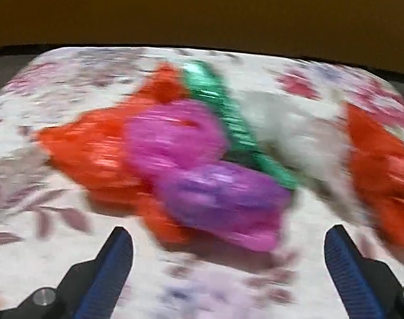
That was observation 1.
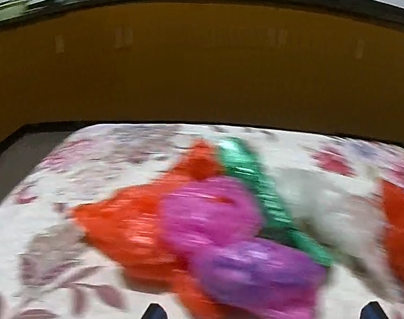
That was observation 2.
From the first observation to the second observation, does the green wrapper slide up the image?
No
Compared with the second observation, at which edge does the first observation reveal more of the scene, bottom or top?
Bottom
